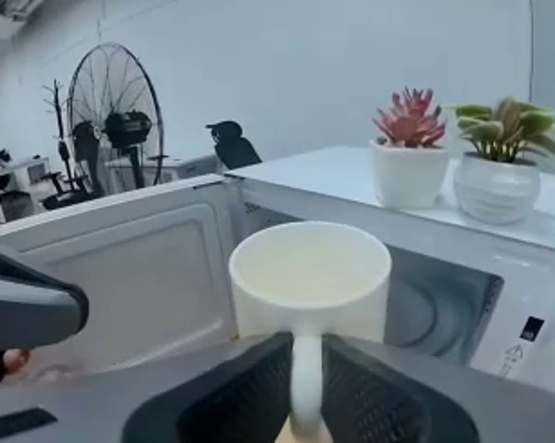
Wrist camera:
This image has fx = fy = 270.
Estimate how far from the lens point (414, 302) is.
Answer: 38 cm.
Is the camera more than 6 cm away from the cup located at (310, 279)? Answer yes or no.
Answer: Yes.
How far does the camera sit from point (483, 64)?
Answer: 119 cm.
